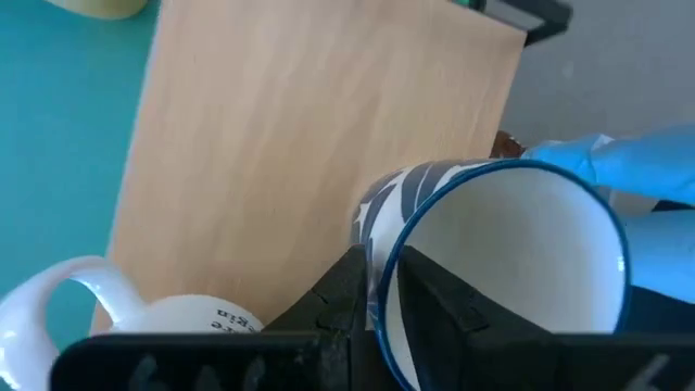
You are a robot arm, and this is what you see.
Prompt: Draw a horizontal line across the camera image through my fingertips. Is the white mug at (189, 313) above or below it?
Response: The white mug at (189, 313) appears below the fingertips in the camera image.

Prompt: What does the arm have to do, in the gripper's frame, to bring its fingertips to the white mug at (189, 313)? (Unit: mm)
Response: Getting the fingertips onto the white mug at (189, 313) requires moving 89mm left, 55mm down and 44mm forward.

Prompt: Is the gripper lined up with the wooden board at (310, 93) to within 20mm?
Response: nope

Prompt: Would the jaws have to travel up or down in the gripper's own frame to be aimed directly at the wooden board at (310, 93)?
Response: For pointing at the wooden board at (310, 93), the required vertical shift in the gripper frame is up.

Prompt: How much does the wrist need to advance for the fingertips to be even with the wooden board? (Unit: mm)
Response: Along where the gripper points, the separation between its tips and the wooden board is 103mm.

